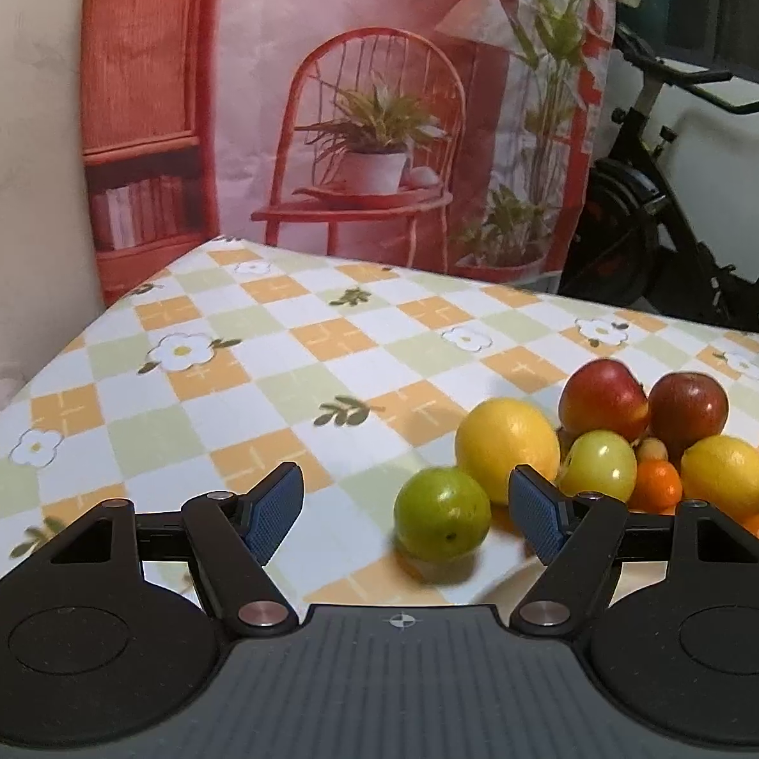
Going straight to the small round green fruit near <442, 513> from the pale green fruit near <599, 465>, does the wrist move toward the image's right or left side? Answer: left
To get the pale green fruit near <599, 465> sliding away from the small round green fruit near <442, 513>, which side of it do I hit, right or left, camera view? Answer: left
